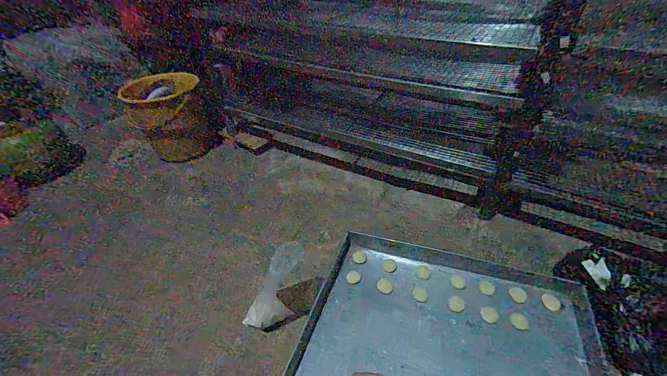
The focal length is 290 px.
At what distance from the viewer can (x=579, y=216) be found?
2.122 feet

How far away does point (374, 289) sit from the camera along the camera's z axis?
670 mm

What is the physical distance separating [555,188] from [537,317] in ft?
1.008

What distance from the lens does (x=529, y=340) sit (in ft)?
1.840

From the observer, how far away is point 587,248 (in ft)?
2.038

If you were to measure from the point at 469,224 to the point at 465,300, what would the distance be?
23.9 centimetres

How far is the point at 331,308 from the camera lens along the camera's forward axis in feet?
2.088

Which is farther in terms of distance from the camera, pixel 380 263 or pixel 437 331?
pixel 380 263

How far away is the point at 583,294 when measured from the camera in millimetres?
582

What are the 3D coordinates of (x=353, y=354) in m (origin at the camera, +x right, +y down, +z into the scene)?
(0.041, 0.334, 0.580)

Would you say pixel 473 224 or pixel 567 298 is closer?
pixel 567 298

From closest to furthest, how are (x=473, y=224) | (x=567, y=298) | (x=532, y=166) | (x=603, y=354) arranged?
(x=603, y=354)
(x=567, y=298)
(x=532, y=166)
(x=473, y=224)

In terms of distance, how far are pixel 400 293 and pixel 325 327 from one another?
18.5cm

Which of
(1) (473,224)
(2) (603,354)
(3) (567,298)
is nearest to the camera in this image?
(2) (603,354)

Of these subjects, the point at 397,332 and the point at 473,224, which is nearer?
the point at 397,332

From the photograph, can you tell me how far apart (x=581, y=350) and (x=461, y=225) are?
1.163 ft

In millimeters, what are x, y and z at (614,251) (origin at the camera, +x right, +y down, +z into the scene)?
(562, 128, 577)

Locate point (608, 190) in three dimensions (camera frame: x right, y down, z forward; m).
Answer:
(0.580, 0.006, 0.608)

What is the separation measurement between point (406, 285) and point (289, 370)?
0.306 meters

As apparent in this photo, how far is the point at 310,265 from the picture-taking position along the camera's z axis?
0.727m

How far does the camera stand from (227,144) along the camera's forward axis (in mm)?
549

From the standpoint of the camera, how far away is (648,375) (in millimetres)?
475

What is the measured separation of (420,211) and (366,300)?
328mm
